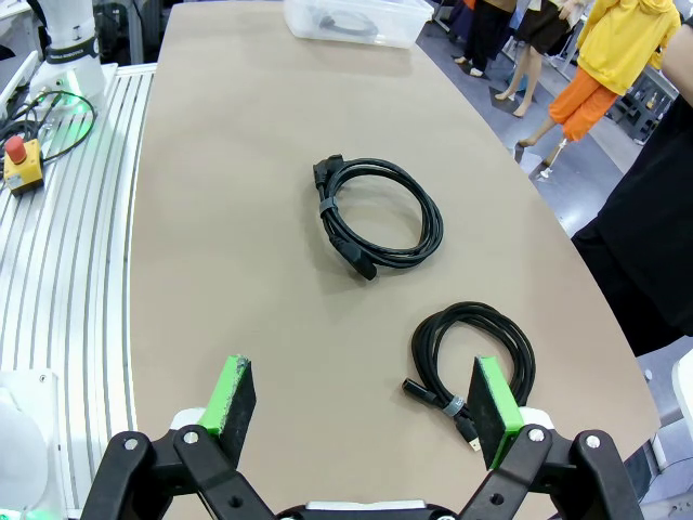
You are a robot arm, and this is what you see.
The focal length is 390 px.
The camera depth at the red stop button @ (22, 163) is 506mm.
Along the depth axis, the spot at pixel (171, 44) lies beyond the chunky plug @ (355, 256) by 255mm.
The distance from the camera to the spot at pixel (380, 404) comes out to 341mm.
